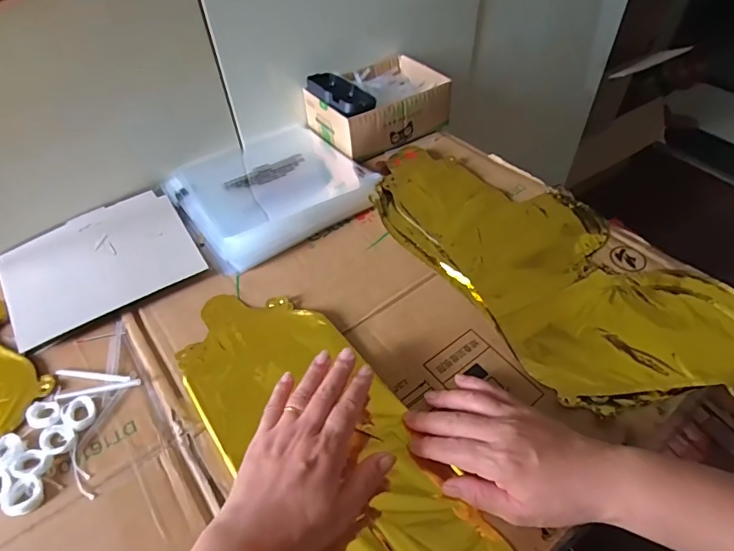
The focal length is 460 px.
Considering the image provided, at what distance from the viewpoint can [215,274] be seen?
20.60 inches

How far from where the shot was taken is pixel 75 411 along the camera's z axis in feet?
1.35

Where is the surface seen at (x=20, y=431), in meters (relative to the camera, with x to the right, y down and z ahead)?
(-0.304, 0.137, 0.402)

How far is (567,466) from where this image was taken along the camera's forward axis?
1.044 feet

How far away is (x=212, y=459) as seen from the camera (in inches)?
15.02

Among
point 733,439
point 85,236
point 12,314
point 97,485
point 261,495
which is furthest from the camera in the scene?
point 733,439

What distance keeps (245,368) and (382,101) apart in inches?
16.36

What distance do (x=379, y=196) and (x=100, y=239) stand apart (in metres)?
0.34

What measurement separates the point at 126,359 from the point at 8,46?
422 mm

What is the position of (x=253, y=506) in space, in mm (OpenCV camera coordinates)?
(-73, 148, 292)

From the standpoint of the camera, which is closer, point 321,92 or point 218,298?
point 218,298

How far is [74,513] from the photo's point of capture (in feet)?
1.18

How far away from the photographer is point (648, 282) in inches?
19.35

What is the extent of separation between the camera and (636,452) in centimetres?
32.1

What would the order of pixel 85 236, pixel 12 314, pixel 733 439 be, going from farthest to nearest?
1. pixel 733 439
2. pixel 85 236
3. pixel 12 314

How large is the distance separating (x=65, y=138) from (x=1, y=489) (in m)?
0.47

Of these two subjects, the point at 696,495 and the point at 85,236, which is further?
the point at 85,236

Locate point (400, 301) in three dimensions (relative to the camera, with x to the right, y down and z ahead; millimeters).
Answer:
(35, 27, 484)

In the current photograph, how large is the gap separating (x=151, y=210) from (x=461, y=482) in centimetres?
49.0

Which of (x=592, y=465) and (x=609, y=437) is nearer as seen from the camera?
(x=592, y=465)

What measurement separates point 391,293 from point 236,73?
49.3 cm

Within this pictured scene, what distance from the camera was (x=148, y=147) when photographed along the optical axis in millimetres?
695

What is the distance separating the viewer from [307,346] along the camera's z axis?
440 millimetres
